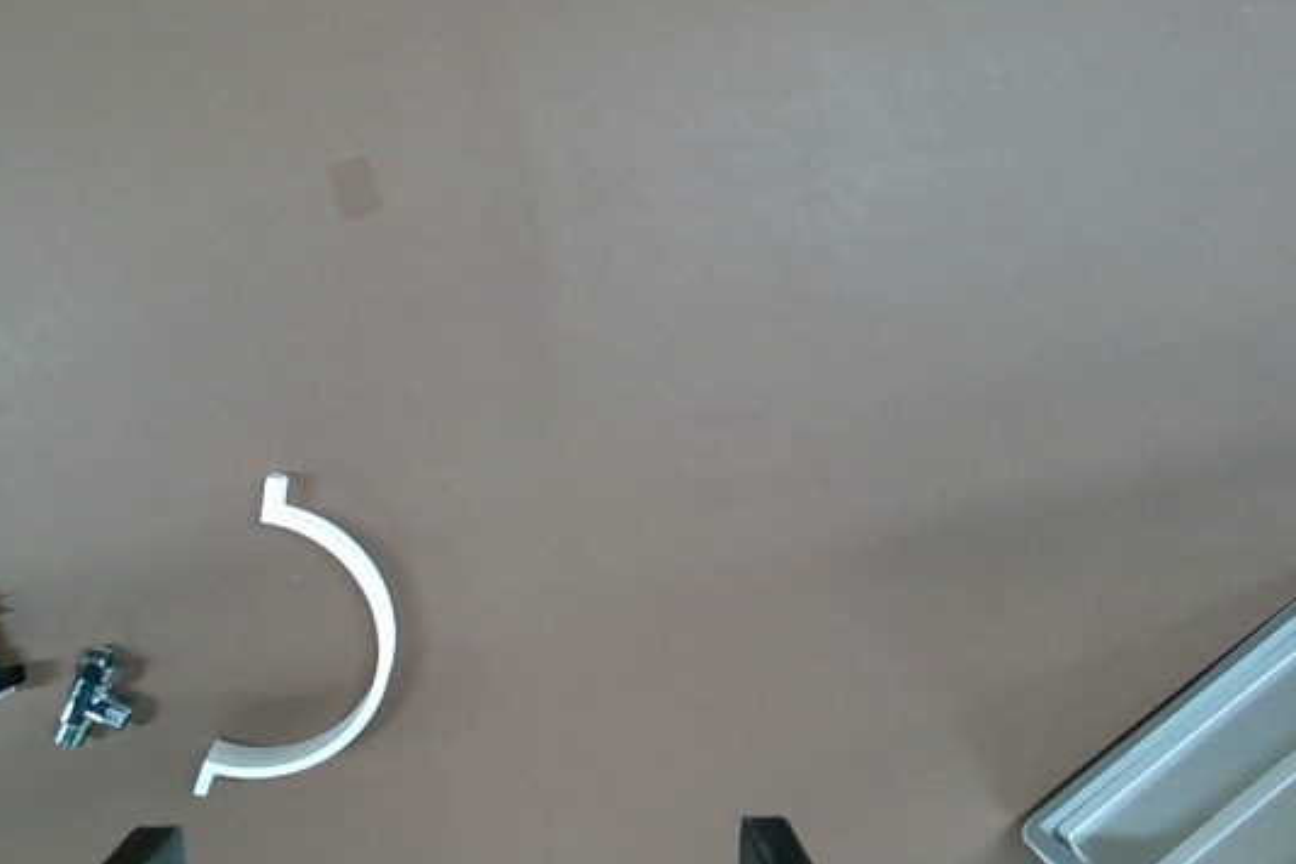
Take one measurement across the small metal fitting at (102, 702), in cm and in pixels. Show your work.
Real size: about 3.5 cm
Opposite edges: (71, 692), (131, 713)
Size in the image = sqrt((131 - 71)^2 + (713 - 692)^2) = 64 px
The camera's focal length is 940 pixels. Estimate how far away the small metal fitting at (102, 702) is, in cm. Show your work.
Distance from the camera = focal length * real size / size in the image = 940 * 3.5 / 64 = 51.4 cm
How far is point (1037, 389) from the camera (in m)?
0.550
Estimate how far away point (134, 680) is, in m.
0.552
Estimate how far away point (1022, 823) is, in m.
0.591
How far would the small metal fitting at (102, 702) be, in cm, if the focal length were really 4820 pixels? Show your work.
Distance from the camera = focal length * real size / size in the image = 4820 * 3.5 / 64 = 263.6 cm
